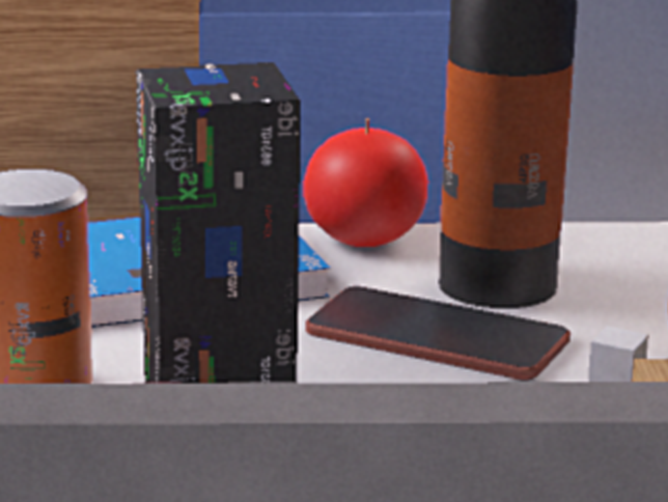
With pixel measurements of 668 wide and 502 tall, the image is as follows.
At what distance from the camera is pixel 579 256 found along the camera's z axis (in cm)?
133.3

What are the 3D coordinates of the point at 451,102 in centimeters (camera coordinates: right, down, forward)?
(7.1, -9.0, 122.4)

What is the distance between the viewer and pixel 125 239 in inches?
50.83

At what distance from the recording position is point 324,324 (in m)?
1.199

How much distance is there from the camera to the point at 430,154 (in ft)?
8.385

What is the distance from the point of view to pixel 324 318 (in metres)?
1.208

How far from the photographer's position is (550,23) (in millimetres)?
1186

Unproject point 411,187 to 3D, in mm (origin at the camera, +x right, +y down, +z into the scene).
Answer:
(51, -41, 1310)

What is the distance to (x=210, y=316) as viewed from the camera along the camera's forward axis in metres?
1.035

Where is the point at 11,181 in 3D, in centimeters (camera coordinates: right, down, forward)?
(-17.8, -3.9, 109.2)

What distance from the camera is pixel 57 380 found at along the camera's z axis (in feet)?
3.591

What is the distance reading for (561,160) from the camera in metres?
1.230

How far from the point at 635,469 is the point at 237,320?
0.623 metres
